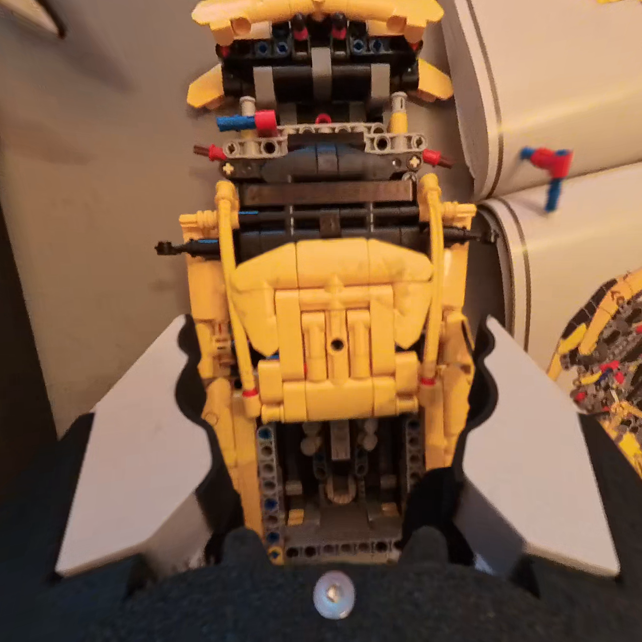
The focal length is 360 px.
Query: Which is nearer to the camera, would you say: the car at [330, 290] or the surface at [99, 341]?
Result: I'd say the car at [330, 290].
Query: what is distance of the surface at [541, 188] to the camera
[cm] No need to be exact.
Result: The surface at [541, 188] sits about 17cm away.
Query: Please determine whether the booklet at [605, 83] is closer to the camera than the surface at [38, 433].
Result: yes
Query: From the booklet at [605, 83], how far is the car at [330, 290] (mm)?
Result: Roughly 153mm in a straight line.
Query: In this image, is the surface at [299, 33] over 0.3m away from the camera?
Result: no
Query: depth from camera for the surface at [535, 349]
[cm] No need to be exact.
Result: Approximately 17cm.
